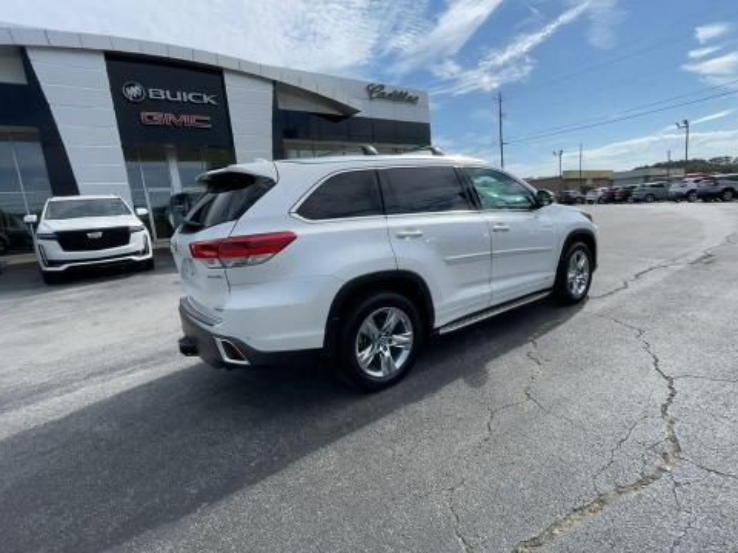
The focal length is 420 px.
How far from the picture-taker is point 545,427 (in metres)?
2.69

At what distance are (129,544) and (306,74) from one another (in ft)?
72.1

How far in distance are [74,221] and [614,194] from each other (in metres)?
46.2

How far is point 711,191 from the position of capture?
28.1 meters

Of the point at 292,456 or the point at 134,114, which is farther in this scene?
the point at 134,114

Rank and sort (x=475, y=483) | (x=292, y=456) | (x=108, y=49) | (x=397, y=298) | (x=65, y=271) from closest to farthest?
(x=475, y=483)
(x=292, y=456)
(x=397, y=298)
(x=65, y=271)
(x=108, y=49)

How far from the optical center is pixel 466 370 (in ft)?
11.9

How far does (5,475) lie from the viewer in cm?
282

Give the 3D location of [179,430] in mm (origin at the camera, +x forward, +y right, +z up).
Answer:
(3131, -1339, -1103)

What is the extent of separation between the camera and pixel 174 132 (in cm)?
1648

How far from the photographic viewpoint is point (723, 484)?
2.02 m

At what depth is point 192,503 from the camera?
7.80 ft

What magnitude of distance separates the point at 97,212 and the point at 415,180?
942 cm

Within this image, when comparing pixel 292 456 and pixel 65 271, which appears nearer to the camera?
pixel 292 456

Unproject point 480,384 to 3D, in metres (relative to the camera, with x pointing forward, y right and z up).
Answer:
(3.37, 0.92, -0.89)

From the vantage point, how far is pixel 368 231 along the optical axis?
322 cm

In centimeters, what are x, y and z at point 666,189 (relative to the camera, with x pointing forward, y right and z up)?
(3507, 2639, 770)

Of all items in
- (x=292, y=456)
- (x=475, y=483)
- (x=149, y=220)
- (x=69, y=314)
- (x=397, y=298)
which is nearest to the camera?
(x=475, y=483)

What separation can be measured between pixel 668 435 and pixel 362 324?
7.04 ft

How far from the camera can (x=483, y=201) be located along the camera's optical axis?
414cm

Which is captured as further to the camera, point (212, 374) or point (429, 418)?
point (212, 374)

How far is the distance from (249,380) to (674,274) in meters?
6.65

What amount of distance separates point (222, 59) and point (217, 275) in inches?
659
